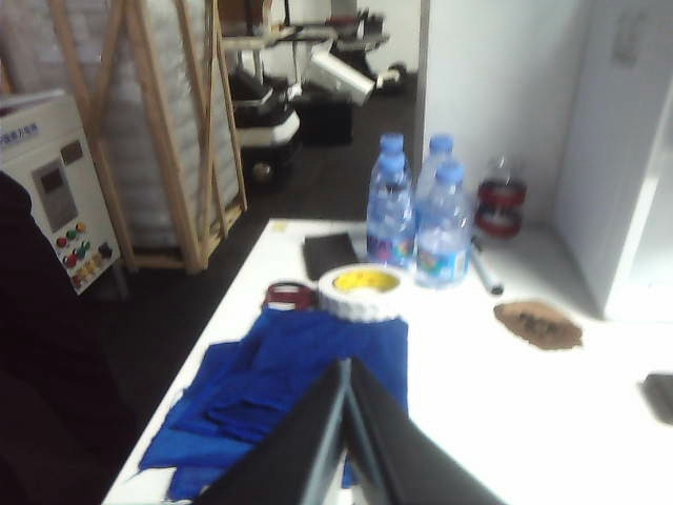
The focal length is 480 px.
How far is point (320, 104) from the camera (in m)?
3.02
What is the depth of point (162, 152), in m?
1.66
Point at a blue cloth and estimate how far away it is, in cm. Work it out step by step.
Pixel: (285, 383)
Edges: (157, 432), (407, 330)
Apparent size = √((407 − 157)² + (432 − 330)²) = 270 px
Real size ≈ 26.6 cm
Distance from the camera = focal length × real size ÷ apparent size = 480 × 26.6 ÷ 270 = 47.3 cm
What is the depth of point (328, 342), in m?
0.50
